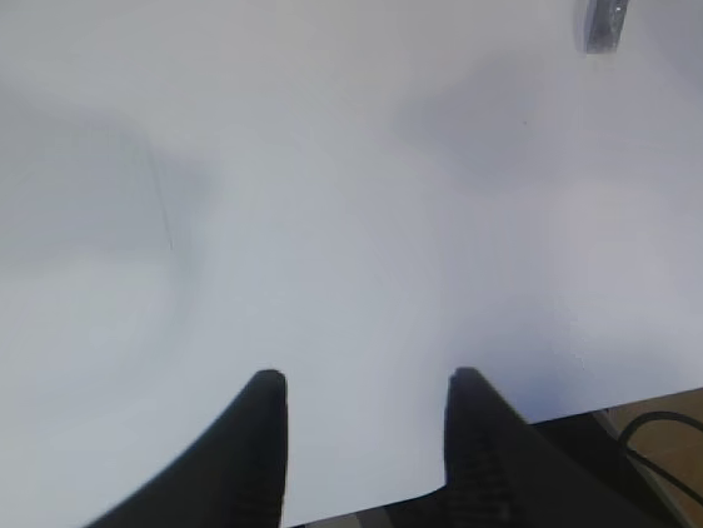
Work out how far the spot at column 49, row 401 is from the camera's viewpoint. Answer in cm. A rough figure will do. Say it as you would aloud.
=> Twenty-six centimetres
Work out how far the spot at column 548, row 404 is from the camera's viewpoint. Answer in cm. A rough figure will do. Say it as you would aloud.
=> Thirty centimetres
Work out how far the spot at column 3, row 192 is from the camera's viewpoint. Answer in cm. A rough figure will do. Say it as you would aloud.
=> Twenty-five centimetres
